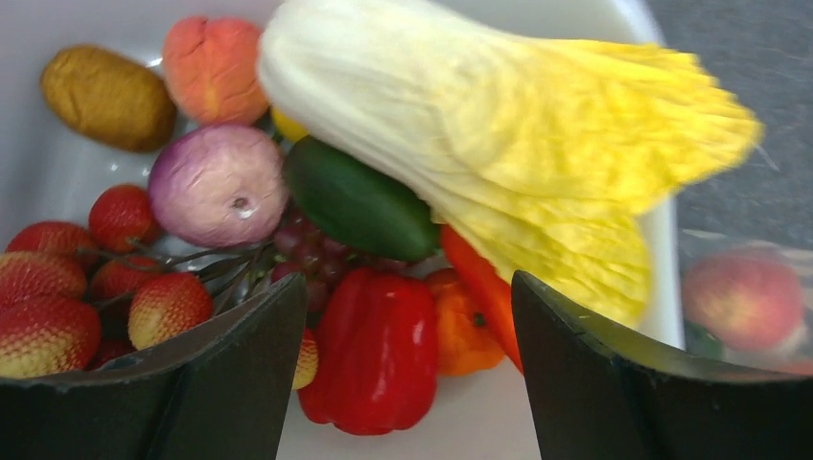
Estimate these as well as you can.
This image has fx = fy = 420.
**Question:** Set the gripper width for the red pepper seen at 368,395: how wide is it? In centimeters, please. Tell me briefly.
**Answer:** The red pepper seen at 368,395 measures 6.7 centimeters across.

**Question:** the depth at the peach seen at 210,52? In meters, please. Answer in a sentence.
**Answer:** Looking through the camera, the peach seen at 210,52 is about 0.222 meters away.

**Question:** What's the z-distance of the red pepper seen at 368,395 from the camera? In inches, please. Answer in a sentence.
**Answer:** The distance between the lens and the red pepper seen at 368,395 is 8.1 inches.

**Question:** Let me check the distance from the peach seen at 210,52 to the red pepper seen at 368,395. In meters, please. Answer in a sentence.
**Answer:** The segment joining the peach seen at 210,52 and the red pepper seen at 368,395 has a length of 0.199 meters.

